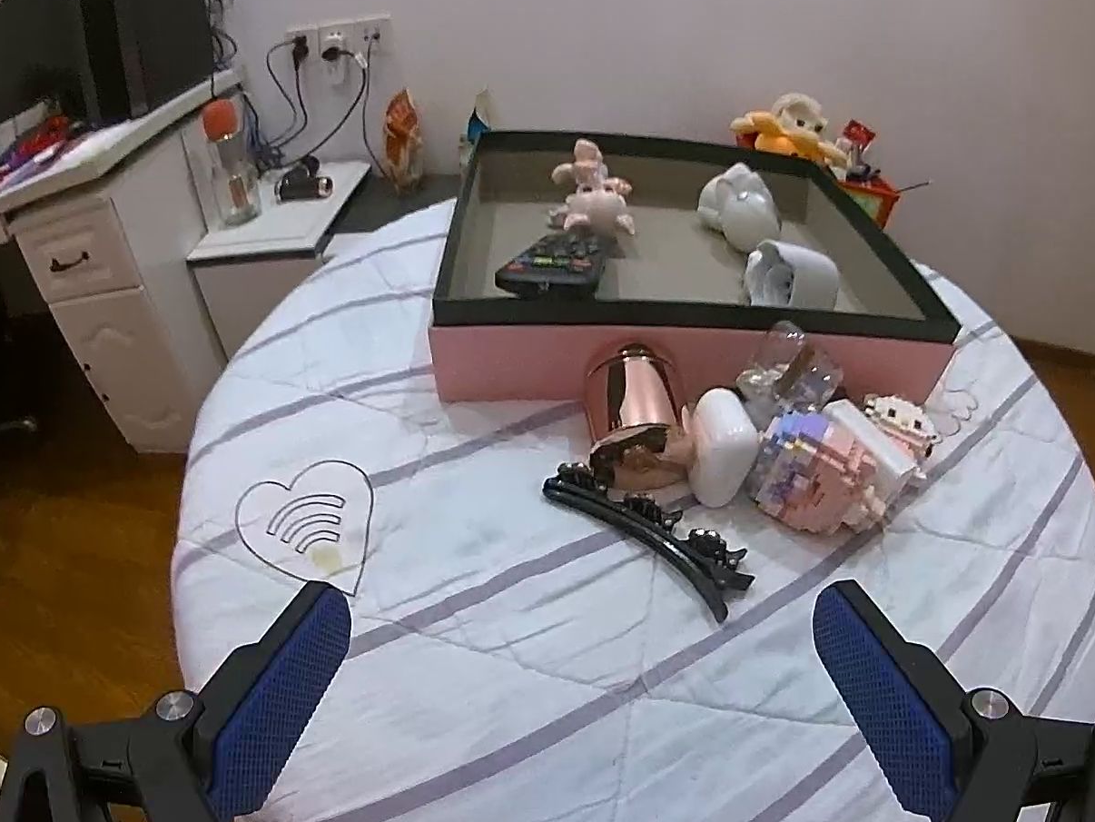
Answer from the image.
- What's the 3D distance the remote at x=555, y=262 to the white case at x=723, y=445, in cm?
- Just about 11.1 centimeters.
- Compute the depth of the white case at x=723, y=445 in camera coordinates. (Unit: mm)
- Estimated at 223 millimeters.
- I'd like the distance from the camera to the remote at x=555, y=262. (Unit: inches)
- The depth is 9.8 inches.
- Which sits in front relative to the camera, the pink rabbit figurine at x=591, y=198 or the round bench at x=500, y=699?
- The round bench is nearer the lens.
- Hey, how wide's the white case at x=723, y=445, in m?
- roughly 0.027 meters
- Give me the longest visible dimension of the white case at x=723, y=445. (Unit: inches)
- Roughly 2.0 inches at its longest.
